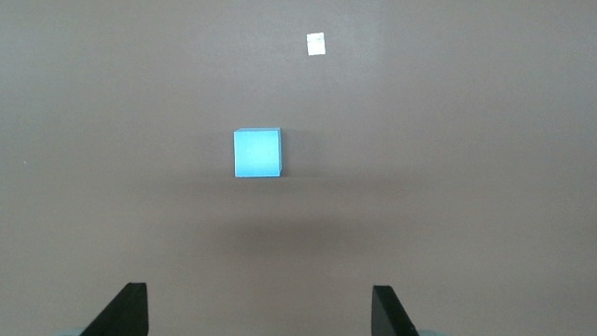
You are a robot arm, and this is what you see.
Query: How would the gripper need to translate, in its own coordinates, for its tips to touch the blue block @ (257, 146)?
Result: 2.7 cm left, 3.5 cm up, 33.7 cm forward
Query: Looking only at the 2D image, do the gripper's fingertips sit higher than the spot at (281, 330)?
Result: yes
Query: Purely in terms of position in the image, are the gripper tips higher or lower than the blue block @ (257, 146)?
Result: lower
